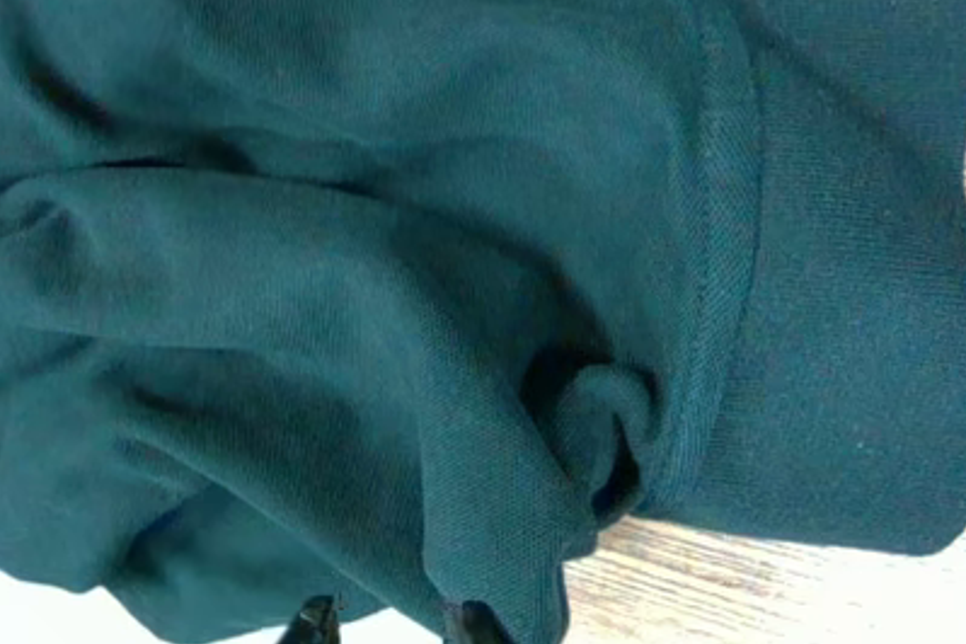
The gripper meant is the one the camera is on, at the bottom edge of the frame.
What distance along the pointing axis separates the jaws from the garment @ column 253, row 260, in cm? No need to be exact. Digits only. 11
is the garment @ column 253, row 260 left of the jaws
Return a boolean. true
